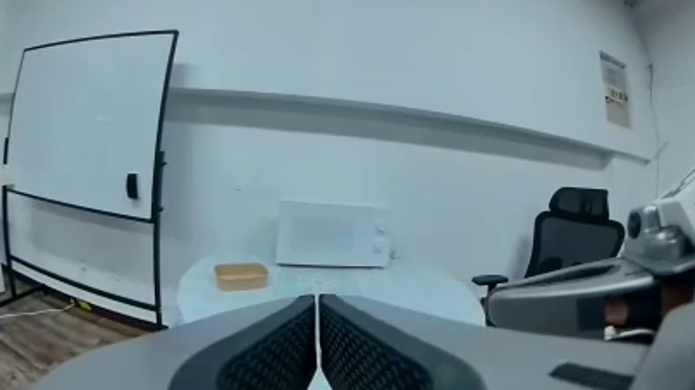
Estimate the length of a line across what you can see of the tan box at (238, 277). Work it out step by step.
Actual size ≈ 15.9 cm
Edge pixels: (215, 277), (267, 277)
Apparent size = 267 - 215 = 52 px
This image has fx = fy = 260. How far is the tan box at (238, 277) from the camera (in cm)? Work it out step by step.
Distance = focal length × actual size / apparent size = 260 × 15.9 / 52 = 79.5 cm
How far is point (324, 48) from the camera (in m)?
1.200
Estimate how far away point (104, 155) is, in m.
1.054
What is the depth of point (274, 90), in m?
1.200
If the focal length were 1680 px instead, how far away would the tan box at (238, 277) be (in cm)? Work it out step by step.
Distance = focal length × actual size / apparent size = 1680 × 15.9 / 52 = 513.7 cm
